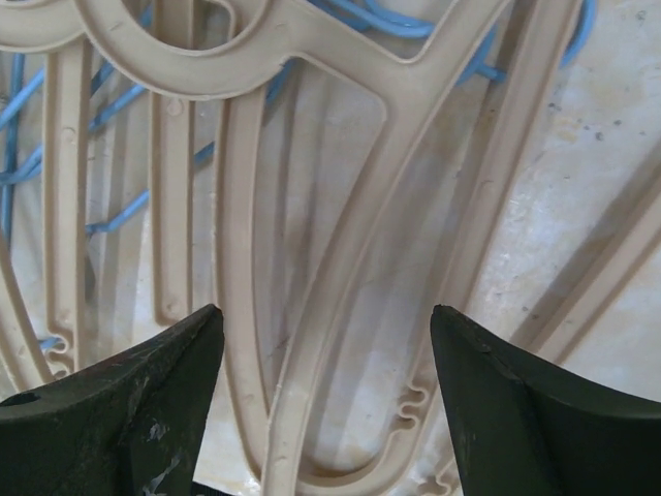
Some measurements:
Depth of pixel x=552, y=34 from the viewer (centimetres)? 16.2
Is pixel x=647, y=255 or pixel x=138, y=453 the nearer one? pixel x=138, y=453
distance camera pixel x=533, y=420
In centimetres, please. 7.3
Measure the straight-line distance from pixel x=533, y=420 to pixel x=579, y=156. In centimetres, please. 13.2
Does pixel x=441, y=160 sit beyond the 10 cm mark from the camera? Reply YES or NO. YES
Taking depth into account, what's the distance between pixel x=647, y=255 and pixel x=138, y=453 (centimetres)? 18.9
